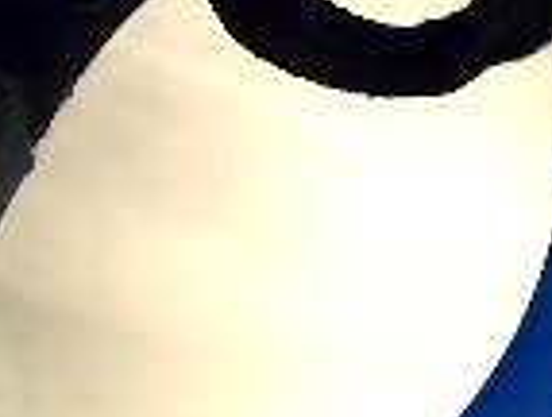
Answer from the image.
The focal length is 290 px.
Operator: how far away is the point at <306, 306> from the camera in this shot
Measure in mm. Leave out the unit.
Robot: 141
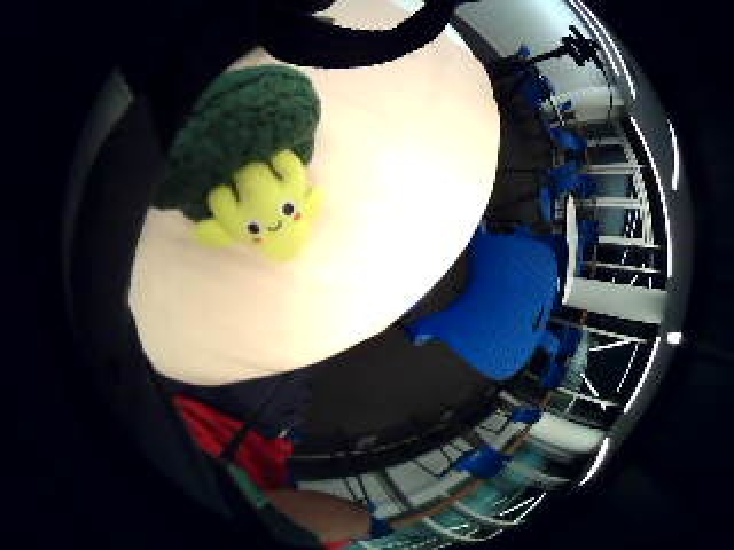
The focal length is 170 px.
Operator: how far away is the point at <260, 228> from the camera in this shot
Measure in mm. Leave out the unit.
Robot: 103
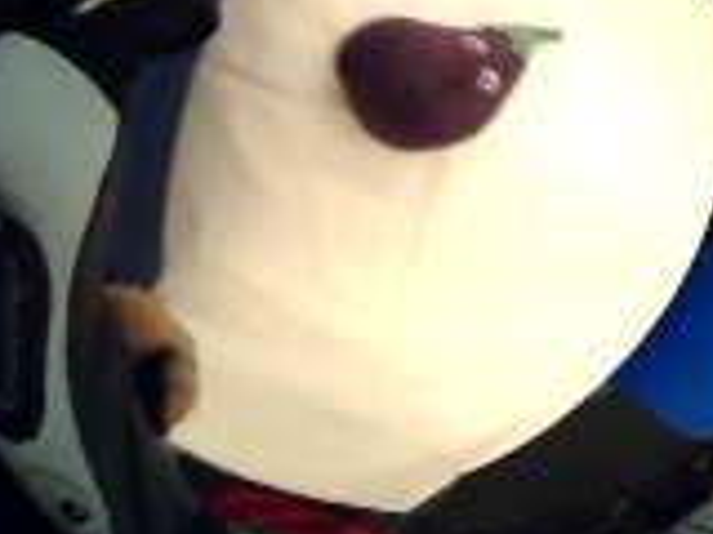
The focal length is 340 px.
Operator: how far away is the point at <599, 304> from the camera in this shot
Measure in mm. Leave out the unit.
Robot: 335
